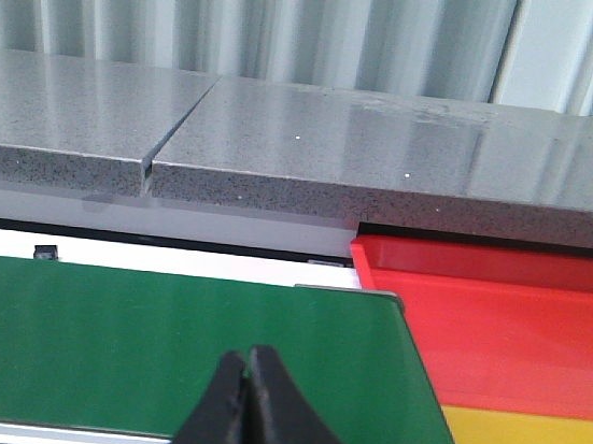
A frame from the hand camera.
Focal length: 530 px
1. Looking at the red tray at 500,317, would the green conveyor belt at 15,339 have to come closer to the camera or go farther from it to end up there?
farther
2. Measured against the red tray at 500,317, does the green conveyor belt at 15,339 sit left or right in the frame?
left
